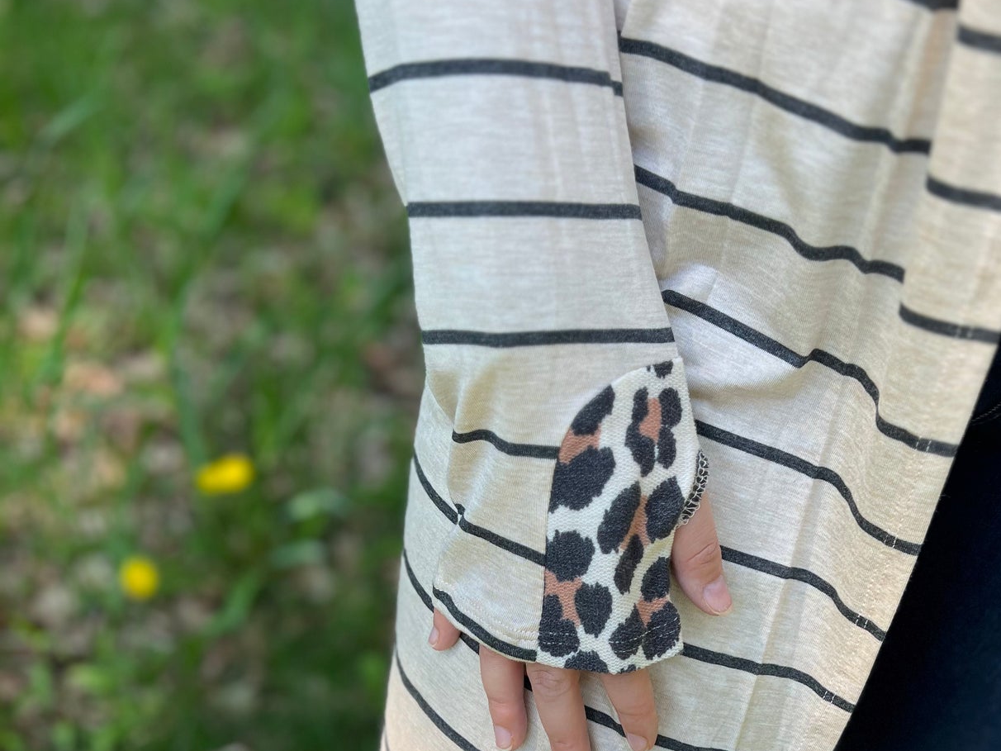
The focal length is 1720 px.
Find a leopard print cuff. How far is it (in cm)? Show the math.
Position in the image: (618, 525)
Endpoints: (595, 672), (647, 366)
Apparent size = √((647 − 595)² + (672 − 366)²) = 310 px
Physical size ≈ 12.3 cm
Distance = focal length × physical size / apparent size = 1720 × 12.3 / 310 = 68.2 cm
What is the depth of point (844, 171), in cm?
65.5
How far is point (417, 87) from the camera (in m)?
0.650
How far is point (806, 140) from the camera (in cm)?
65.3
